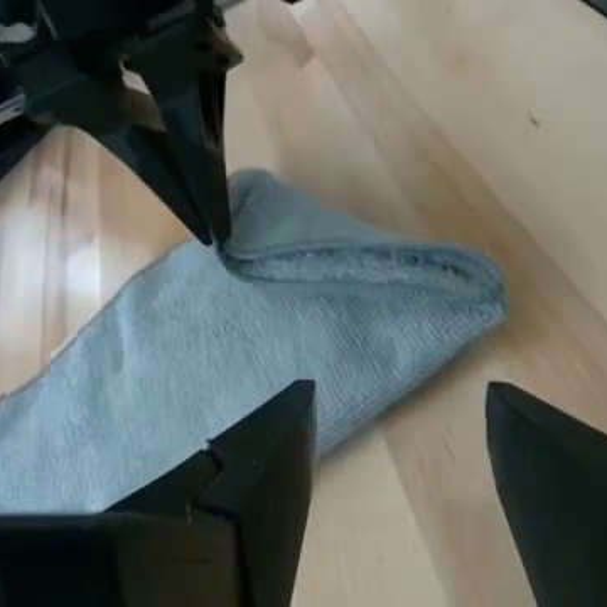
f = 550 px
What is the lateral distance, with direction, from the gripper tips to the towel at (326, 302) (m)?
0.020 meters left
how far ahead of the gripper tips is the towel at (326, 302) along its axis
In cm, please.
9.4 centimeters
